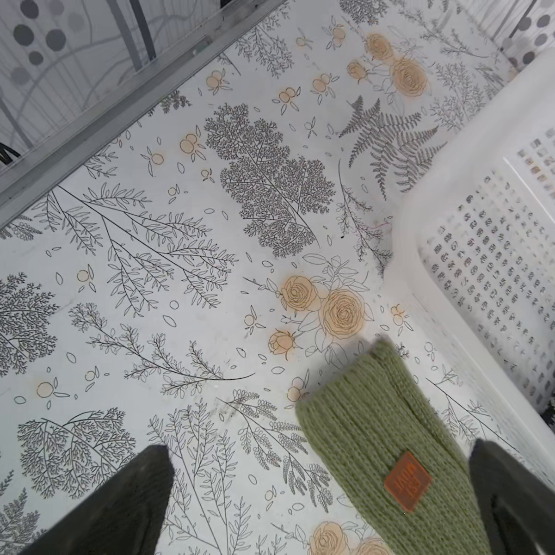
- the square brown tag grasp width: 32mm
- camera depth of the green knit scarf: 249mm
